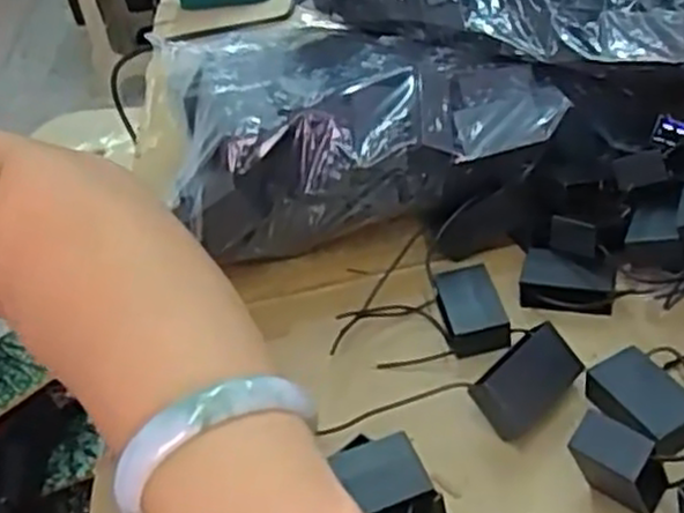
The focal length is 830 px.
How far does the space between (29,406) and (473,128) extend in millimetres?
554

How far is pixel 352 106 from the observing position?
43.5cm

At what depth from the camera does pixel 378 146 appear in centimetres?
43.5

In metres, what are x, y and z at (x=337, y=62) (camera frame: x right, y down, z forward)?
(-0.001, -0.108, 0.462)

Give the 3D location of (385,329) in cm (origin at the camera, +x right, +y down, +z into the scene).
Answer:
(2.4, 3.7, 43.2)

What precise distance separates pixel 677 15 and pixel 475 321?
0.205 metres

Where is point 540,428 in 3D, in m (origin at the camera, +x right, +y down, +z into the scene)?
(0.088, 0.076, 0.363)

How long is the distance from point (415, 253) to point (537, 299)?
84 millimetres

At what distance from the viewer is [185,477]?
0.810 feet

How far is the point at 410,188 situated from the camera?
45.4 centimetres

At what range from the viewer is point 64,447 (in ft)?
2.716

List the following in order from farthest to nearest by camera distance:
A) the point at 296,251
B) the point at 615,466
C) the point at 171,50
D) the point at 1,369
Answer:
the point at 1,369 → the point at 171,50 → the point at 296,251 → the point at 615,466

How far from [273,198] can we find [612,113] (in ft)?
0.661

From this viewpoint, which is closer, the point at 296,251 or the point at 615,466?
the point at 615,466

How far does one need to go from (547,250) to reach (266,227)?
0.499 feet

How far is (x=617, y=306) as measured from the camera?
1.344 feet

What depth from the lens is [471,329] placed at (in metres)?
0.403

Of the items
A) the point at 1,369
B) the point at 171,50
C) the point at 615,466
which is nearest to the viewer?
the point at 615,466

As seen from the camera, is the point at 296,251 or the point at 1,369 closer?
the point at 296,251

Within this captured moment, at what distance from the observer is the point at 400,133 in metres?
0.433

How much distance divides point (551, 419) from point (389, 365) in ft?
0.284

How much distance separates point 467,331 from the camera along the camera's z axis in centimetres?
40.3

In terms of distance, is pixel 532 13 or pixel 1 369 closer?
pixel 532 13
